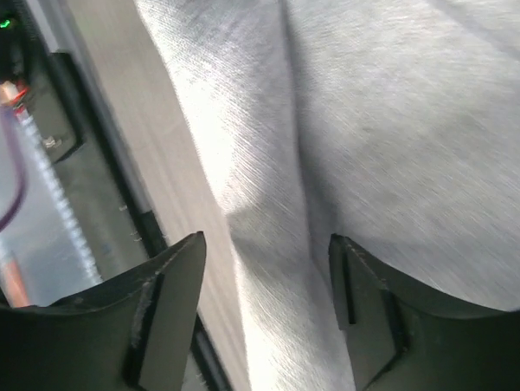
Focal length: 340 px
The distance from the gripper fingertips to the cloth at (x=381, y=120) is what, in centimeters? 6.9 cm
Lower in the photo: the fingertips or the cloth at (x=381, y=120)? the fingertips
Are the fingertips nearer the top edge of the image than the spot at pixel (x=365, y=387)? yes
